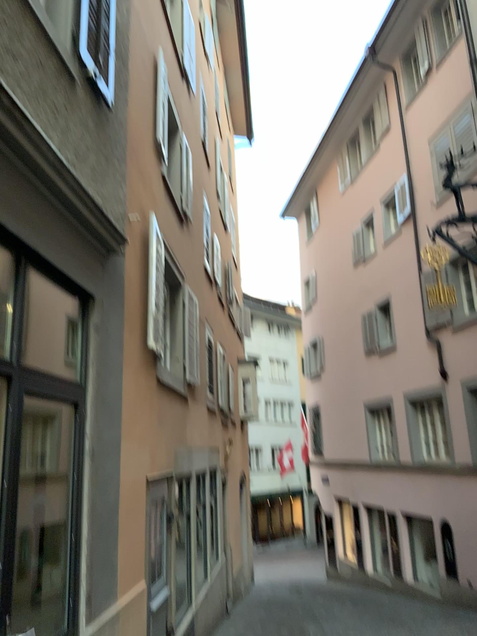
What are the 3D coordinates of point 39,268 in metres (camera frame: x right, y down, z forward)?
(-1.16, -0.28, 3.09)

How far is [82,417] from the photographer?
3.65 metres

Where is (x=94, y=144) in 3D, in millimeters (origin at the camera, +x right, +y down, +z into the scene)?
(-1113, -1321, 4090)

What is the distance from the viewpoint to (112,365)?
13.6 feet

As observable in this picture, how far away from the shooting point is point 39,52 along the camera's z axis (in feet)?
10.4

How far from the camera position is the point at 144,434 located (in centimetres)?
487

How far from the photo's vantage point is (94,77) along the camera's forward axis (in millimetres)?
4098

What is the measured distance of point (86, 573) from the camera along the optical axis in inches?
139

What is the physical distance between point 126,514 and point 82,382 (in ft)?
4.40

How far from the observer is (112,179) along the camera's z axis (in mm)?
4449

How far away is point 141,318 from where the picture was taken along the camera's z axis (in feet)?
16.2

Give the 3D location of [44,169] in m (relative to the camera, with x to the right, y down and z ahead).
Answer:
(-1.10, -0.83, 3.01)

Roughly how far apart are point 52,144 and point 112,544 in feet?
9.37

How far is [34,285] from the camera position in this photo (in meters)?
3.06
